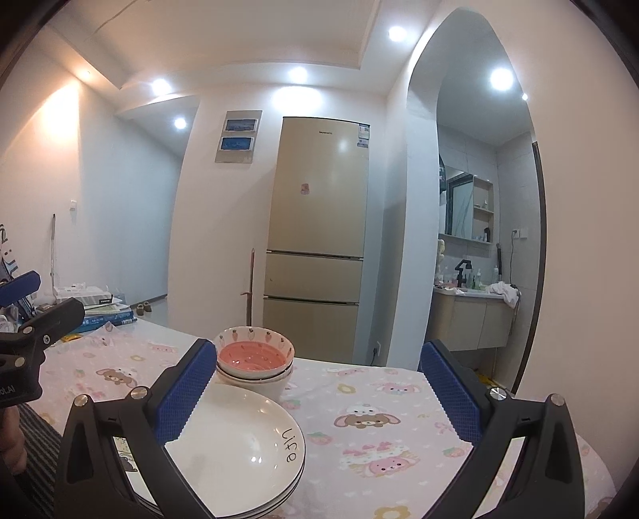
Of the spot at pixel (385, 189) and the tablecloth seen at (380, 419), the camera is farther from the spot at pixel (385, 189).
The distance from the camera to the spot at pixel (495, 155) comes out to 6 feet.
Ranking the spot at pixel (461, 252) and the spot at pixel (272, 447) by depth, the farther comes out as the spot at pixel (461, 252).
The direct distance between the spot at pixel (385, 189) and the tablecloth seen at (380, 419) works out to 6 feet.
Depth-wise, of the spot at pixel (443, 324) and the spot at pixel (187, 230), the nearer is the spot at pixel (443, 324).
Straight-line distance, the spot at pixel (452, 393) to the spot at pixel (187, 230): 7 feet.
